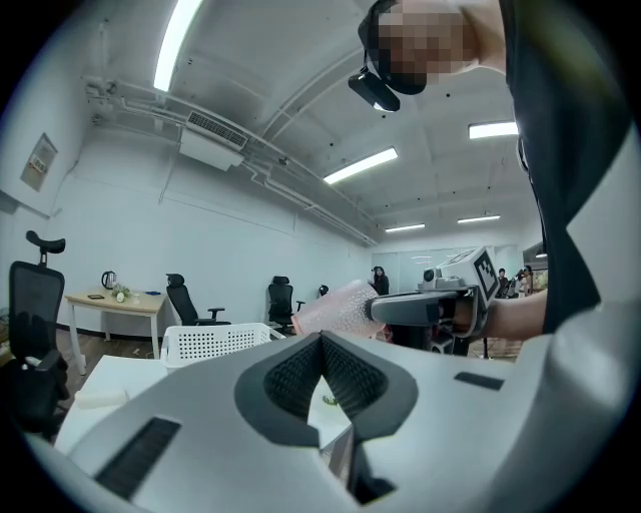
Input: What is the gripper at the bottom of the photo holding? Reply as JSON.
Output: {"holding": null}
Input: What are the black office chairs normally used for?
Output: They are normally used for sitting on, usually at a desk.
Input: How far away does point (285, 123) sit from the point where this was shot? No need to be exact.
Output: Approx. 1.8 metres
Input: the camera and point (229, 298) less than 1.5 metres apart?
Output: No
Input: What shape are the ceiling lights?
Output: Long, narrow rectangles
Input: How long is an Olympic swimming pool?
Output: An Olympic swimming pool is 50 metres long.
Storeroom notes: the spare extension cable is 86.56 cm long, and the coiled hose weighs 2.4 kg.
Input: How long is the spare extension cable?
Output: The spare extension cable is 86.56 cm long.
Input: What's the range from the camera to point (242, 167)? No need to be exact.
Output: Approx. 2.5 metres
